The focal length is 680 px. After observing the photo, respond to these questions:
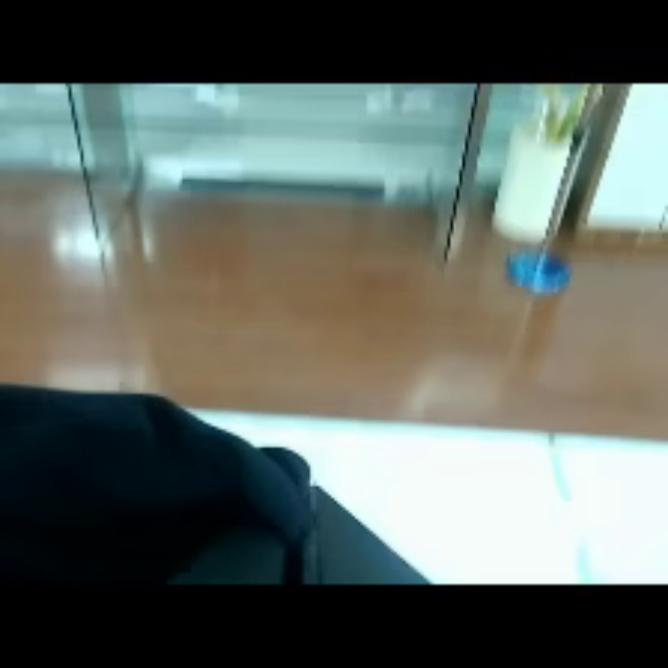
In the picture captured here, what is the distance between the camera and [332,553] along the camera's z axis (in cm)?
14.8

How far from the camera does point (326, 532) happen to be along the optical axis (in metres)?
0.161
